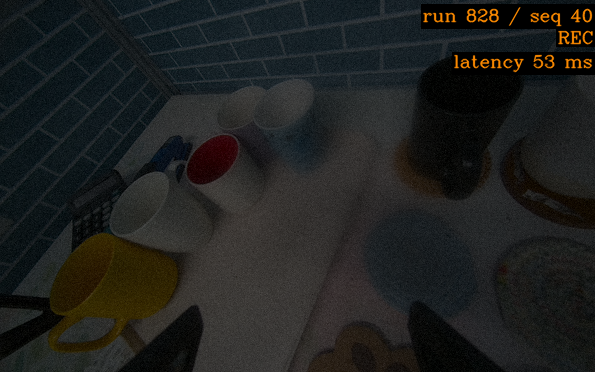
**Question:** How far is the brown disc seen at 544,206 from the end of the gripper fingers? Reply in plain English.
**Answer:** Distance from the fingertips to the brown disc seen at 544,206: 27.1 cm.

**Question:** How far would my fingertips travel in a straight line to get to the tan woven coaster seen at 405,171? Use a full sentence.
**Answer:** The gap between the jaw tips and the tan woven coaster seen at 405,171 is about 24.3 cm.

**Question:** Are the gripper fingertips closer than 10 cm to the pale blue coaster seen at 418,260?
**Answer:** nope

